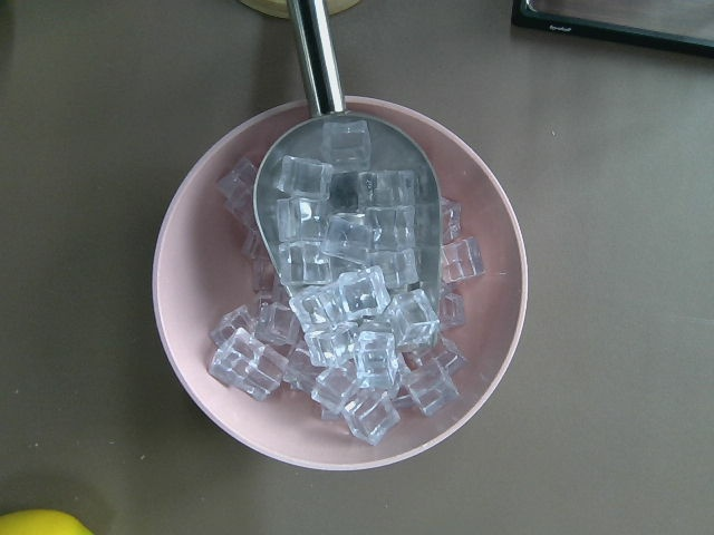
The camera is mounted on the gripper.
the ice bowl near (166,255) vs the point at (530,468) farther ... The point at (530,468)
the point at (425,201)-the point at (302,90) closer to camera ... The point at (425,201)
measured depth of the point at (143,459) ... 14 inches
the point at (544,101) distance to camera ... 15 inches
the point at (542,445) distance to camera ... 15 inches
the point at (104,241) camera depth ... 14 inches
